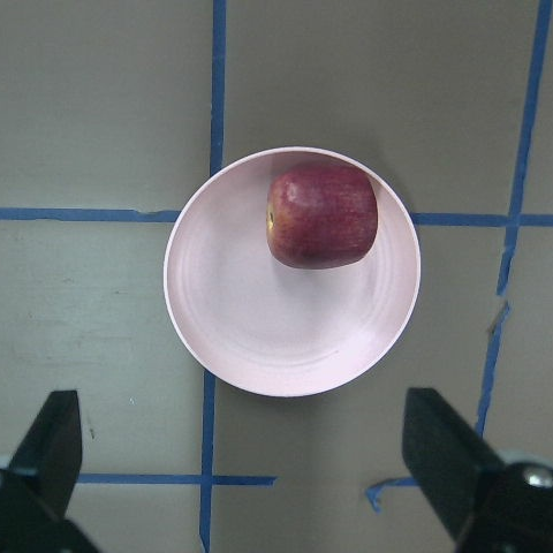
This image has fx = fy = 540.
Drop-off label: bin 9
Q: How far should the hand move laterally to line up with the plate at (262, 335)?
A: 3.2 cm right.
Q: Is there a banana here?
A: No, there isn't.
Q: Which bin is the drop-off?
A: The drop-off is bin 9.
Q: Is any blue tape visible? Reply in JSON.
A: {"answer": "yes"}
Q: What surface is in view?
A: It is a flat grey-brown surface marked with strips of tape.
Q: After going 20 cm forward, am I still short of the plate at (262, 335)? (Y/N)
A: Y.
